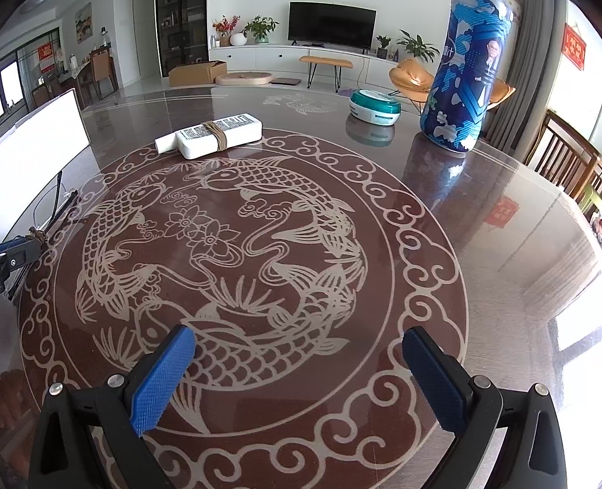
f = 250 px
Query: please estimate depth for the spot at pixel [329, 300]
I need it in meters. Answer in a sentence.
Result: The range from the camera to the spot at pixel [329, 300] is 0.133 m.
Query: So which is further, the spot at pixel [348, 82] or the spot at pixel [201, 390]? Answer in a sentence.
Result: In terms of distance to the camera, between the spot at pixel [348, 82] and the spot at pixel [201, 390] the larger belongs to the spot at pixel [348, 82].
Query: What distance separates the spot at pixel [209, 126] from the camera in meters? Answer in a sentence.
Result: The distance from the camera to the spot at pixel [209, 126] is 0.224 m.
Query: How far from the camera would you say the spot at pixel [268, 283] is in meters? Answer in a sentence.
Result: The camera is separated from the spot at pixel [268, 283] by 0.138 m.
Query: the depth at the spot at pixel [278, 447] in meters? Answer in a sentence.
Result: The distance from the camera to the spot at pixel [278, 447] is 0.083 m.
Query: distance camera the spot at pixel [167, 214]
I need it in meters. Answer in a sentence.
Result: From the lens, the spot at pixel [167, 214] is about 0.168 m away.
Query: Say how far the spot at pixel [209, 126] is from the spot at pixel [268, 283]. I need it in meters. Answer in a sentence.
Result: The distance from the spot at pixel [209, 126] to the spot at pixel [268, 283] is 0.183 m.
